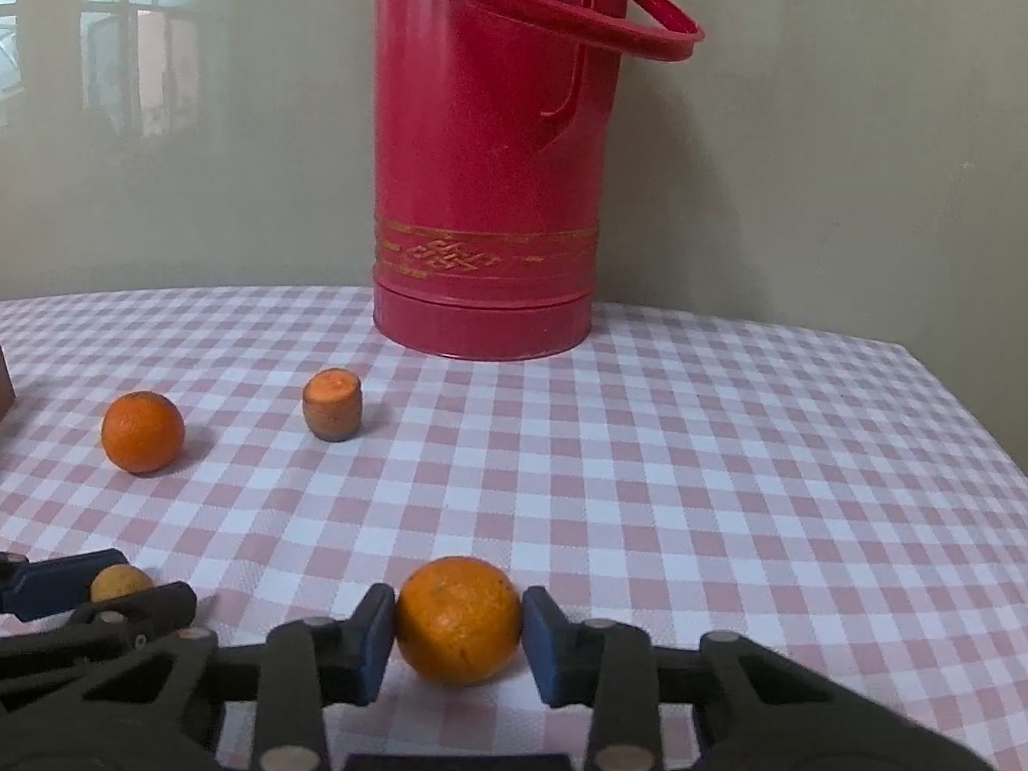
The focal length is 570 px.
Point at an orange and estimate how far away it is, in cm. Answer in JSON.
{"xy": [458, 608], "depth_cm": 13.4}
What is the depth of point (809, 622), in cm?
18.2
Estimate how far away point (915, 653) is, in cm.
16.3
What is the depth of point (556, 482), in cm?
24.8
